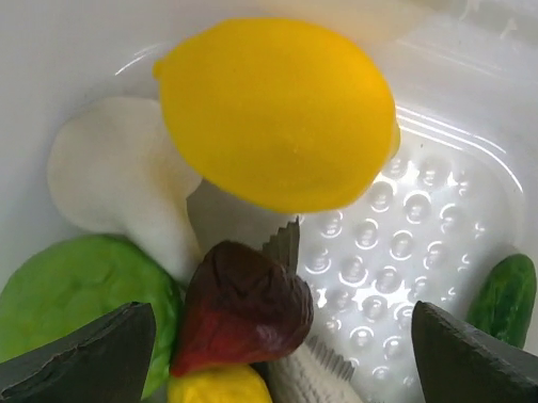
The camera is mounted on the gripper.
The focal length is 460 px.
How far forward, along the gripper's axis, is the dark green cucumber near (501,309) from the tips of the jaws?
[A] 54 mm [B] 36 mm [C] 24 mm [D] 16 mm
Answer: [B] 36 mm
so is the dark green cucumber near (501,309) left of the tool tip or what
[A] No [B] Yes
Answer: [A] No
